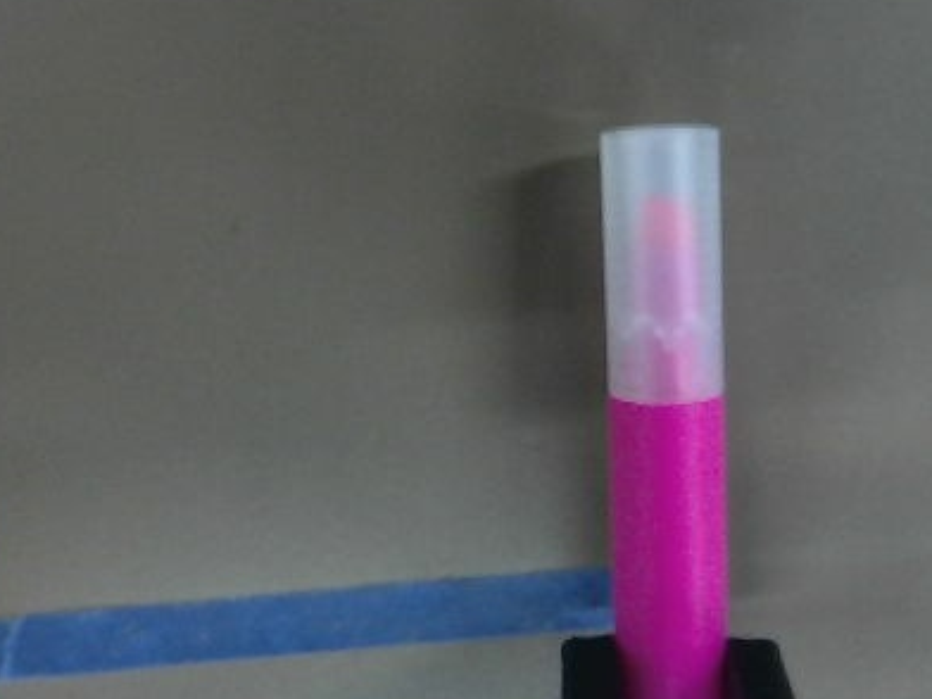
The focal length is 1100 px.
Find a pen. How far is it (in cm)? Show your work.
Location: (659, 169)
Edges: (611, 503), (723, 500)
Size in pixels = sqrt((723 - 611)^2 + (503 - 500)^2) = 112 px
Physical size ≈ 1.5 cm
Distance from the camera = focal length * physical size / size in pixels = 1100 * 1.5 / 112 = 14.7 cm
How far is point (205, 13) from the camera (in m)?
0.153
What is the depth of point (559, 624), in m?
0.171
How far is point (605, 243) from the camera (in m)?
0.147
